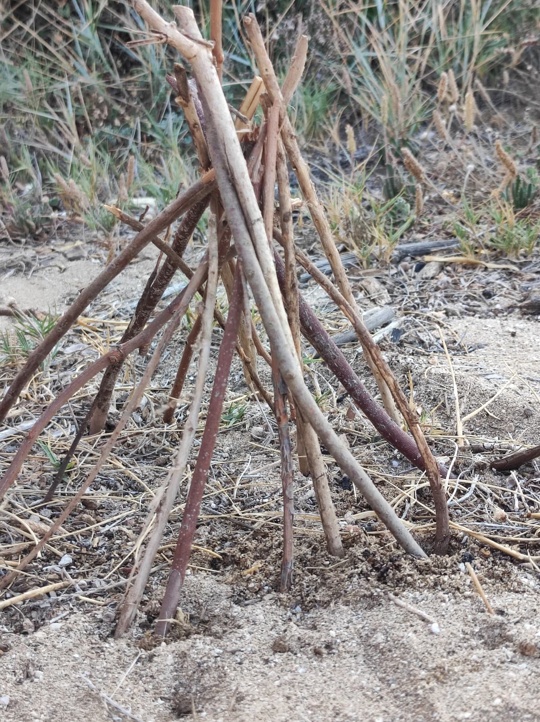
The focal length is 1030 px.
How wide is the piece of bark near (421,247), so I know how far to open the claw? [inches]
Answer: Width-wise, the piece of bark near (421,247) comes in at 0.9 in.
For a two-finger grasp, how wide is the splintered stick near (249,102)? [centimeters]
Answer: The real-world width of the splintered stick near (249,102) is close to 1.3 cm.
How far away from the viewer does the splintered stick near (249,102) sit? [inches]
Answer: Seen from the camera, the splintered stick near (249,102) lies at a depth of 33.2 in.
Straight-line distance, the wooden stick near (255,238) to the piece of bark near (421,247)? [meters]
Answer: distance from the wooden stick near (255,238) to the piece of bark near (421,247) is roughly 0.788 m
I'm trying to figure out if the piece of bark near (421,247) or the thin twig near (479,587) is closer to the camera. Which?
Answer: When the piece of bark near (421,247) and the thin twig near (479,587) are compared by distance to the camera, the closer is the thin twig.
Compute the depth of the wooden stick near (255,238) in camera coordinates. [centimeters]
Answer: The estimated depth of the wooden stick near (255,238) from the camera is 78.2 cm.
